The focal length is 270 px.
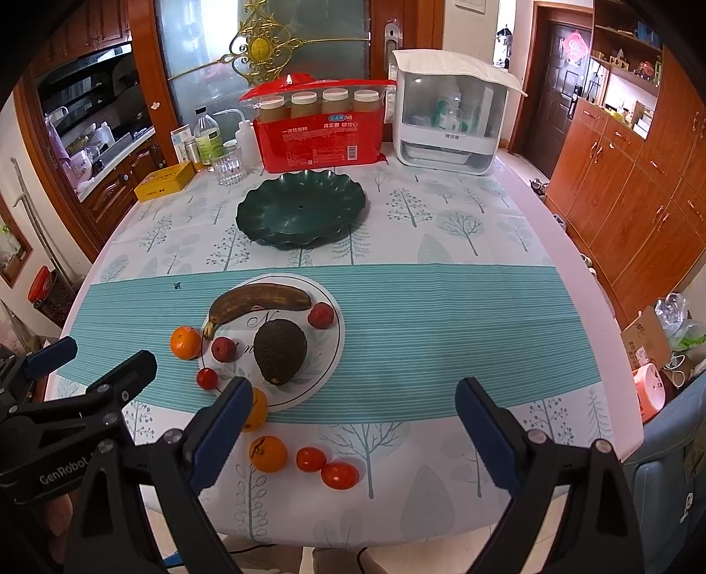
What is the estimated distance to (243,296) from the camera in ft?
1.095

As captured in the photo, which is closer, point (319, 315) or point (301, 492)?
point (301, 492)

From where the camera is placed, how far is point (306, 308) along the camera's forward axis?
0.352 m

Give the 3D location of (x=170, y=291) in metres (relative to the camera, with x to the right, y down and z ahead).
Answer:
(-0.310, -0.020, 0.381)

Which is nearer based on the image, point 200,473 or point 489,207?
point 200,473

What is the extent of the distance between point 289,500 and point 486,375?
270 mm

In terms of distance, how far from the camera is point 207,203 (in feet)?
1.723

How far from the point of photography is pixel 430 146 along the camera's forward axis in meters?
0.535

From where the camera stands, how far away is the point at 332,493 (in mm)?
228

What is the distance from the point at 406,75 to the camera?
40.0 cm

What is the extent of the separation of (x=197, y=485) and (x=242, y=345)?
0.284 metres

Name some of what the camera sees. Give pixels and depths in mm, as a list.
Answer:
- white plate (329,358): 318 mm
- empty dark green plate (302,214): 468 mm
- dark avocado (280,351): 270 mm

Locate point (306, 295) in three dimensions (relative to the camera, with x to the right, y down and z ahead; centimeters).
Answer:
(-6.2, -1.0, 34.7)

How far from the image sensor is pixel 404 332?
336mm

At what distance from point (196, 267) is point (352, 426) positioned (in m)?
0.364

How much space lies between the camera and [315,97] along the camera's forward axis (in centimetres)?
43.8

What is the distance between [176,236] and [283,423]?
44.6 cm

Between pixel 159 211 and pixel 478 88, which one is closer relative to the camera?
pixel 478 88
